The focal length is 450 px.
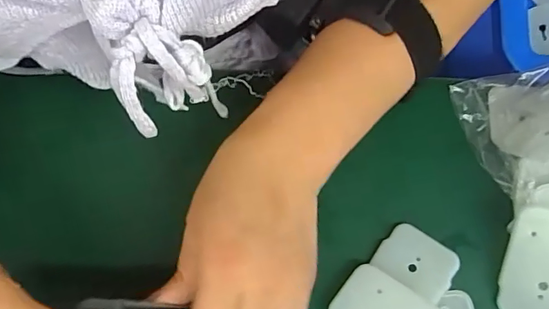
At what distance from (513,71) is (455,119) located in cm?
5.0

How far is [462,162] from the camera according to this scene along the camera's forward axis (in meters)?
0.301

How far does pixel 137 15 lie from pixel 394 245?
0.196m

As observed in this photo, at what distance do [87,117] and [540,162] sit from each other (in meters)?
0.283

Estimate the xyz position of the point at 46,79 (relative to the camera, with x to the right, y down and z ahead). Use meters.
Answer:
(-0.149, -0.048, 0.301)

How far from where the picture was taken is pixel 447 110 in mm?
309

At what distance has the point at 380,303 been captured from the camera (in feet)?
0.843

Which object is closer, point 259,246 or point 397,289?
point 259,246

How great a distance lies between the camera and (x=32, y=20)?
7.14 inches

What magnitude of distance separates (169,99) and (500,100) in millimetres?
220

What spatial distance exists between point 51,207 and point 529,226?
0.298 m

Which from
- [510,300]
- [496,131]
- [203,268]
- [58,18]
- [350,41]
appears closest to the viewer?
[58,18]

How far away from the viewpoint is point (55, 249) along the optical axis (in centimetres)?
29.4

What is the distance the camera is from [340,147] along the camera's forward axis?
242mm

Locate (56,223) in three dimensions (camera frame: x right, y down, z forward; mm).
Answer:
(-144, 46, 298)

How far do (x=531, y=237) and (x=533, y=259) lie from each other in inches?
0.51

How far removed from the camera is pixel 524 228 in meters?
0.264

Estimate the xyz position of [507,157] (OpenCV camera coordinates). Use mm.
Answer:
(148, 3, 290)

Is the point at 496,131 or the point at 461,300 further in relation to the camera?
the point at 496,131

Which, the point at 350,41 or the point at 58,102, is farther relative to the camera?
the point at 58,102

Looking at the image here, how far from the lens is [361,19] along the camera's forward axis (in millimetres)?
243

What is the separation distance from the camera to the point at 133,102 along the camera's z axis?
190 millimetres

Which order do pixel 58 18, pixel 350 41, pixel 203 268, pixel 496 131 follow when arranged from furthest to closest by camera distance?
1. pixel 496 131
2. pixel 350 41
3. pixel 203 268
4. pixel 58 18
